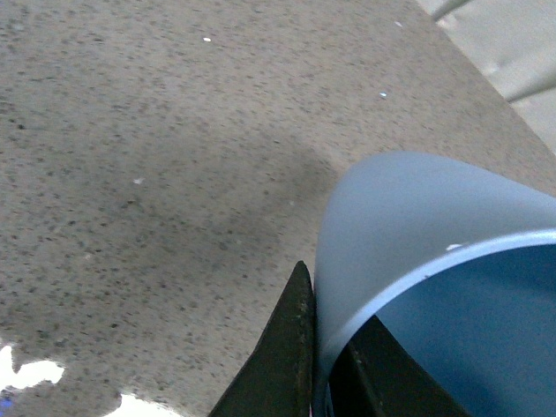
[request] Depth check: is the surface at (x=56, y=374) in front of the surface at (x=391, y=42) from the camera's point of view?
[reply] yes
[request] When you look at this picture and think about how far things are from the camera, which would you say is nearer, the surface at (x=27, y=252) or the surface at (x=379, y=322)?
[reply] The surface at (x=379, y=322) is nearer the lens.
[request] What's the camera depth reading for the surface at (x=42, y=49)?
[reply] The surface at (x=42, y=49) sits about 17.6 centimetres away.
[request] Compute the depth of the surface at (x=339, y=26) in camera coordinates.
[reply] The camera is 27.6 centimetres from the surface at (x=339, y=26).
